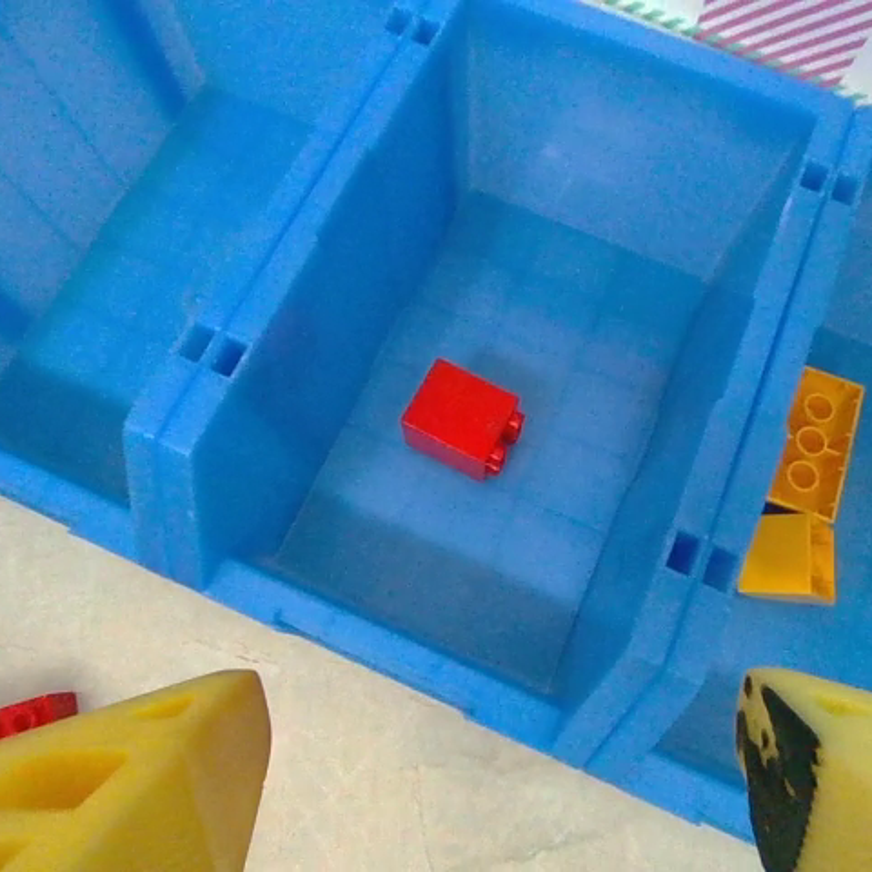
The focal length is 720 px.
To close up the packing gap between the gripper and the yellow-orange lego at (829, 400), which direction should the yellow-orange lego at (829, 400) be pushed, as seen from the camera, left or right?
Left.

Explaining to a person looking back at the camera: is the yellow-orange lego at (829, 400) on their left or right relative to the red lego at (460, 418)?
Left.

